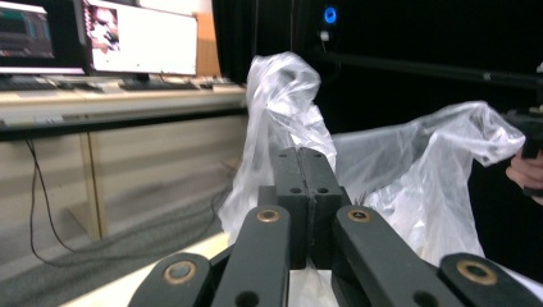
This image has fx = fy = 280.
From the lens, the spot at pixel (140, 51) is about 1.61 m away.
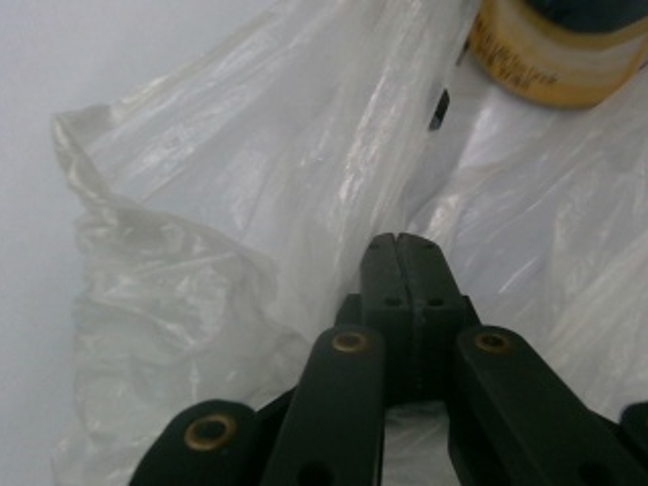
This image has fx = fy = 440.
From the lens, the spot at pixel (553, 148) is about 0.15 m away.
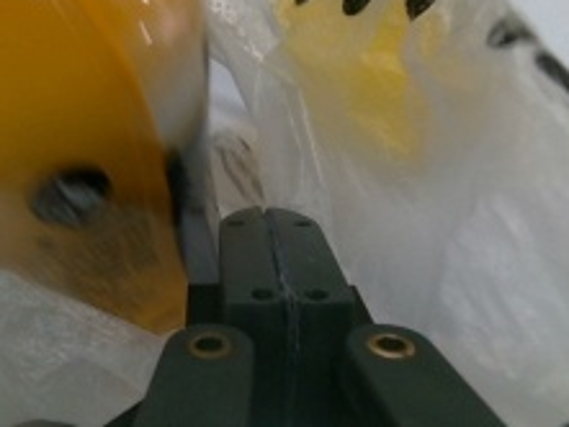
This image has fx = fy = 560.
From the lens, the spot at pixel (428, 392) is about 0.06 m away.
